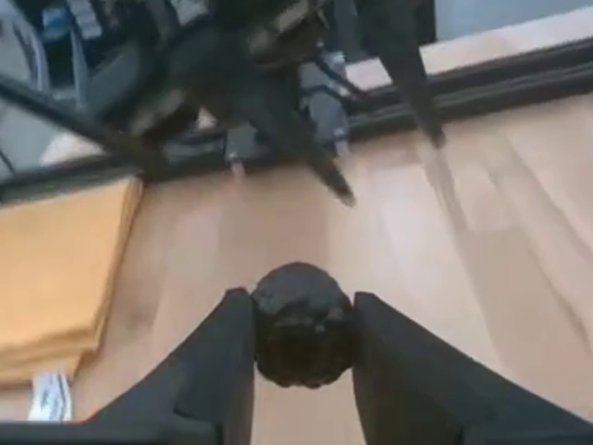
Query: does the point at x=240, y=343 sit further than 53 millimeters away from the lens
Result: yes
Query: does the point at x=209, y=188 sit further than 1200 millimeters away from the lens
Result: no
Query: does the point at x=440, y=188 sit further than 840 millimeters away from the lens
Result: no
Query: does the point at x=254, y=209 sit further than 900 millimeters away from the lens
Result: no
